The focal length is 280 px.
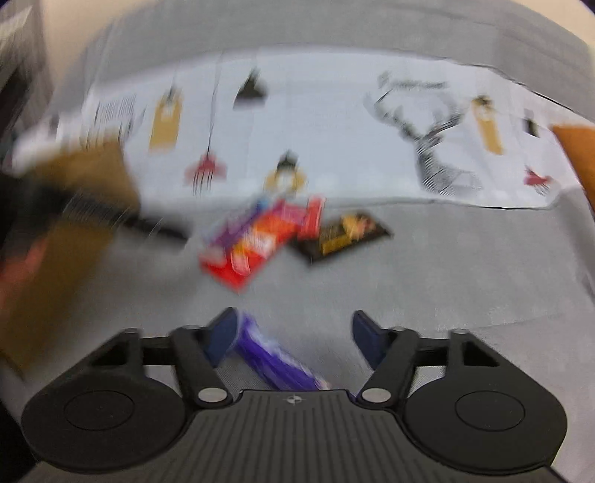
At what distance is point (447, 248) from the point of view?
0.297m

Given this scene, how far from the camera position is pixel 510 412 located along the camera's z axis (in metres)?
0.041

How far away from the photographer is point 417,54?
1.308 feet

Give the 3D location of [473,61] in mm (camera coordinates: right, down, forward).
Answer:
(363, -394, 386)

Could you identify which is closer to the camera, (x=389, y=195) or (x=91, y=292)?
(x=91, y=292)

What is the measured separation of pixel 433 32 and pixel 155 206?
62.9 centimetres

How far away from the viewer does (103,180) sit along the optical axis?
317 mm

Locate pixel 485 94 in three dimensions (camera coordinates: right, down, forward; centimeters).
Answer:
(37.4, -31.5, 39.6)

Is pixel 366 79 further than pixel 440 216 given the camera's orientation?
Yes

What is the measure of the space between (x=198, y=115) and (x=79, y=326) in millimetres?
398

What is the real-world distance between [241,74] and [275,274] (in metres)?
0.393

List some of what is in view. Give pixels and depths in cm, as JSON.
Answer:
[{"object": "purple wrapper", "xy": [275, 360], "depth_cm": 19.4}]

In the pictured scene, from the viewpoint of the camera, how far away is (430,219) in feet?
1.124

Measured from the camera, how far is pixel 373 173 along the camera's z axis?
40.1 cm

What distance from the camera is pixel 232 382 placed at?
198 millimetres

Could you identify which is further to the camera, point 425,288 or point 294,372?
point 425,288

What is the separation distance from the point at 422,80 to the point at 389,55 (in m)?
0.079

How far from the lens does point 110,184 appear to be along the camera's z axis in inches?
13.15
